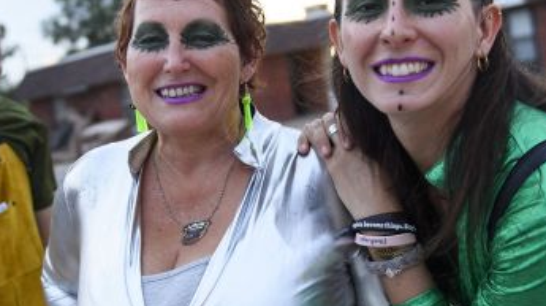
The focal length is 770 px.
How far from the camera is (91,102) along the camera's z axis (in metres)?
31.0

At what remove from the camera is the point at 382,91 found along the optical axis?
57.9 inches

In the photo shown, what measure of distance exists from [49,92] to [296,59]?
31.8 m

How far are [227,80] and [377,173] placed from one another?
0.41 meters

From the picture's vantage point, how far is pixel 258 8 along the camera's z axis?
1.91 meters

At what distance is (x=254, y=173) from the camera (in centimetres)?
171

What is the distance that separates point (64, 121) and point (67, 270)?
30219 mm

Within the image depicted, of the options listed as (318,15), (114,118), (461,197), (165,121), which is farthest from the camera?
(114,118)

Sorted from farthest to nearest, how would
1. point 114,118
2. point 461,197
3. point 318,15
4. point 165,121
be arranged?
point 114,118, point 318,15, point 165,121, point 461,197

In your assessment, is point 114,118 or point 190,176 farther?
point 114,118

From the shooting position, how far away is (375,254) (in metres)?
1.48

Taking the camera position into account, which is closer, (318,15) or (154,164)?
(154,164)

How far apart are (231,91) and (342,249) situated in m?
0.45

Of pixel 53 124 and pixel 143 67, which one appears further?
pixel 53 124

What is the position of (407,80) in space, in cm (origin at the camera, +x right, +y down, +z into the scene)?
(25, -14, 145)

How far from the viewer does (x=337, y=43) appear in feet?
5.41

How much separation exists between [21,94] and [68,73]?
339 cm

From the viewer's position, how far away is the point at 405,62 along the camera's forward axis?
1457 millimetres

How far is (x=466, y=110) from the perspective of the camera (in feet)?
4.92

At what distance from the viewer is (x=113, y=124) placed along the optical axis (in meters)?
22.6

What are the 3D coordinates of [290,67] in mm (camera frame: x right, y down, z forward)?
(55, -270, 2423)

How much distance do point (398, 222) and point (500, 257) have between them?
0.23m

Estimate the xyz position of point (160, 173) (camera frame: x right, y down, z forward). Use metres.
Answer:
(-0.28, 0.05, 1.88)
